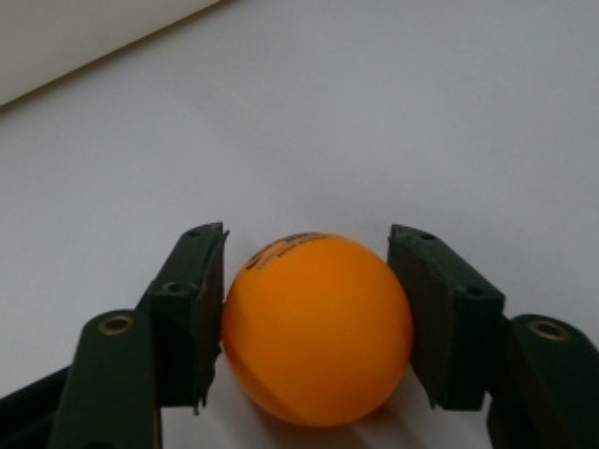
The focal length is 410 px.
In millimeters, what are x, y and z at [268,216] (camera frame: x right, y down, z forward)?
(-10, -3, 131)

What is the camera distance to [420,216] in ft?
0.430

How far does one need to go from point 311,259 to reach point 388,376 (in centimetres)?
2.5

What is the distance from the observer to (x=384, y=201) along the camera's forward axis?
134mm

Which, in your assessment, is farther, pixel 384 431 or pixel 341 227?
pixel 341 227

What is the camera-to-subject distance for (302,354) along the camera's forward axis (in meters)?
0.070

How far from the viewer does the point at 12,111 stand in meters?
0.161

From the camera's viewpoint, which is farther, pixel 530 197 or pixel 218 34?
pixel 218 34

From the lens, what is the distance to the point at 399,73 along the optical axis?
0.172 m

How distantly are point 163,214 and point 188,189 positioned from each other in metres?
0.012

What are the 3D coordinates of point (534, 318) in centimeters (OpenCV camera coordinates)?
(3.8, 1.5, 6.9)

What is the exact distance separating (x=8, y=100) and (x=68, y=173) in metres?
0.043

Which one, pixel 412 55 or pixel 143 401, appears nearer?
pixel 143 401

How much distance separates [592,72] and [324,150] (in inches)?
4.52

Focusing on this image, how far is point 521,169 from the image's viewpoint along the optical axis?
0.141 m

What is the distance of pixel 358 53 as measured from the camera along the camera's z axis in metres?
0.181

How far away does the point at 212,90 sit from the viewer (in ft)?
0.548

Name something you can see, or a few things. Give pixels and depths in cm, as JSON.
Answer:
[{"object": "small orange plastic ball", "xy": [319, 326], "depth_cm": 7.0}]
